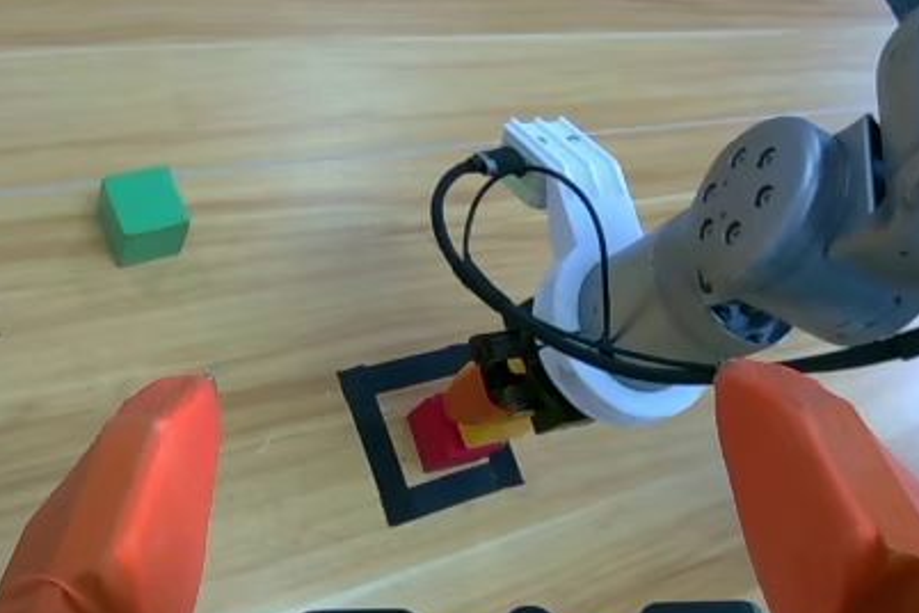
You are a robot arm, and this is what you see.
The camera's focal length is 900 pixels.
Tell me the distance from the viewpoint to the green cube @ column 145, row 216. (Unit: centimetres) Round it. 52 centimetres
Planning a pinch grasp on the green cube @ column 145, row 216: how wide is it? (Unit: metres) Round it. 0.05 metres
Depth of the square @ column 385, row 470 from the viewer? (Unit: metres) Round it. 0.56 metres
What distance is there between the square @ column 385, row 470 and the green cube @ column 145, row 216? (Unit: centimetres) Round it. 21 centimetres
